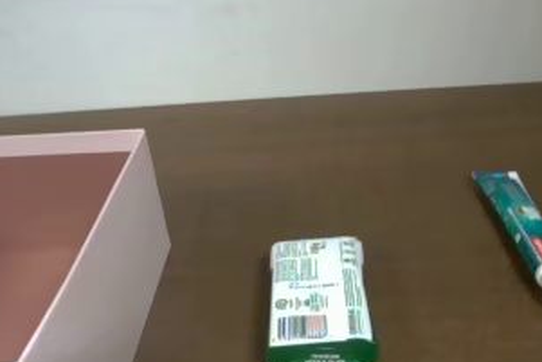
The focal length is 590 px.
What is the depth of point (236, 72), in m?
0.61
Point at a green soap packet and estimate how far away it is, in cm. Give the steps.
Position in the image: (321, 337)
Edges: (271, 304), (366, 304)
Span in the image = 366 − 271 = 95 px
Real span ≈ 5.1 cm
Distance = focal length × real span ÷ span in the image = 590 × 5.1 ÷ 95 = 31.7 cm
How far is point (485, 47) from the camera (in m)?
0.58
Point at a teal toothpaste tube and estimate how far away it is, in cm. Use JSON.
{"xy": [537, 245], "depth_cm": 34.8}
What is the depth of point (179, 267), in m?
0.40
